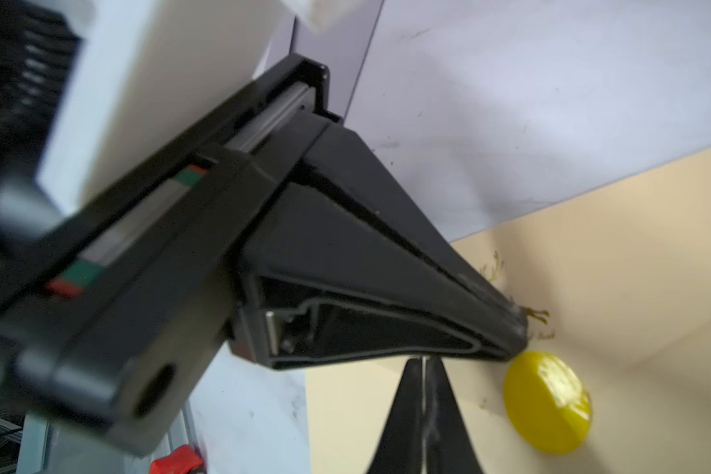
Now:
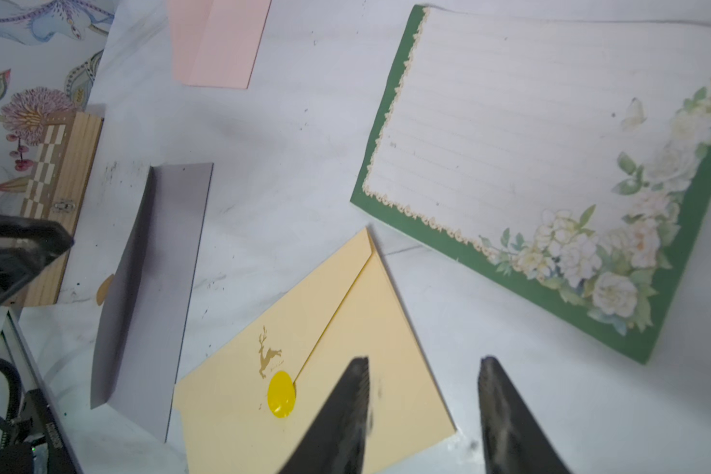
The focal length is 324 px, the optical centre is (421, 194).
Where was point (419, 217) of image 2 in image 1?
out of view
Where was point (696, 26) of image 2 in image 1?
out of view
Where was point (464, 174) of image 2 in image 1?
out of view
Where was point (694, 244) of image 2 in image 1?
out of view
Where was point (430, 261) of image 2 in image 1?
out of view
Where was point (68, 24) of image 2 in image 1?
out of view
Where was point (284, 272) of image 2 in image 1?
[540, 152]
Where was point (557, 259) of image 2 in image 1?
out of view
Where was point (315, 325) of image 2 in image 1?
[627, 282]
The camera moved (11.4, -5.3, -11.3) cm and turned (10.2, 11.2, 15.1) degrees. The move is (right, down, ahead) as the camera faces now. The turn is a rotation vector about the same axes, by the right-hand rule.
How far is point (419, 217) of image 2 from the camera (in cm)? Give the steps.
Same point in image 1: out of view, so can't triangulate
Estimated depth ≈ 18.5 cm
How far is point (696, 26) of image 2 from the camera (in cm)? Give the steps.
Same point in image 1: out of view, so can't triangulate
Estimated depth ≈ 13.6 cm
